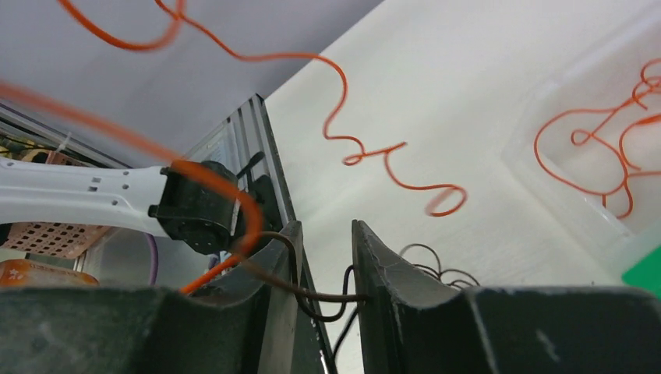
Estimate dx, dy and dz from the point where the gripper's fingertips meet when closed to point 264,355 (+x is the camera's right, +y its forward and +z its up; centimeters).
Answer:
(-1.1, -8.3, -1.7)

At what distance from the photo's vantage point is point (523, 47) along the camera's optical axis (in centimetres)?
35.7

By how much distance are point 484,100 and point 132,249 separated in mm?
657

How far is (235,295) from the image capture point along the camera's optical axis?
6.8 cm

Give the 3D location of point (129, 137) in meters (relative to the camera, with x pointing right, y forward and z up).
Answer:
(-0.378, 0.636, 0.096)

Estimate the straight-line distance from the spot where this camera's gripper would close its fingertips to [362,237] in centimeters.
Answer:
3.4

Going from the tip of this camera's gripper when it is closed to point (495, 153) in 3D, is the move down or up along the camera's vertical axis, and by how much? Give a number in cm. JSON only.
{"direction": "up", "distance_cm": 5.1}

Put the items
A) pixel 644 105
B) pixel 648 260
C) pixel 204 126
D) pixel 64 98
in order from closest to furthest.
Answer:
pixel 648 260 → pixel 644 105 → pixel 64 98 → pixel 204 126

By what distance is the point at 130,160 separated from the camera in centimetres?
66.9

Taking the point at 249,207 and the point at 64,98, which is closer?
the point at 249,207

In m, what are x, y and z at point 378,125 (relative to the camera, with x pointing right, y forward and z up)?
(0.063, 0.426, 0.080)

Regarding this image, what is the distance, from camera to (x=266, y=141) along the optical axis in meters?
0.55

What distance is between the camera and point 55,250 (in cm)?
72.6

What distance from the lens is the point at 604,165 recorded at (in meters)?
0.27

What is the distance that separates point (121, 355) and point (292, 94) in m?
0.57

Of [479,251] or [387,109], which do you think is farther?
[387,109]

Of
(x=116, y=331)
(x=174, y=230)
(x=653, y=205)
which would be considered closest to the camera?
(x=116, y=331)

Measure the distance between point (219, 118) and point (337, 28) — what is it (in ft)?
0.92

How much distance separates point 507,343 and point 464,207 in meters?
0.31

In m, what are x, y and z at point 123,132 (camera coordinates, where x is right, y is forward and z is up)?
(-0.383, 0.625, 0.104)

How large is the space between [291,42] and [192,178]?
14.09 inches

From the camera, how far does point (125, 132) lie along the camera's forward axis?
2.049ft

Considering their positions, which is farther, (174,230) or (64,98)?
(64,98)

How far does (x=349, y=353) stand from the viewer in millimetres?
319

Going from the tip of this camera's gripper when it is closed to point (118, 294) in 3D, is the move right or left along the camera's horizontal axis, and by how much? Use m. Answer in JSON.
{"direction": "left", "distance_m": 0.020}

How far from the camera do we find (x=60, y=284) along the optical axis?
22.52 inches

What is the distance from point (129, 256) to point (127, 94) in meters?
0.30
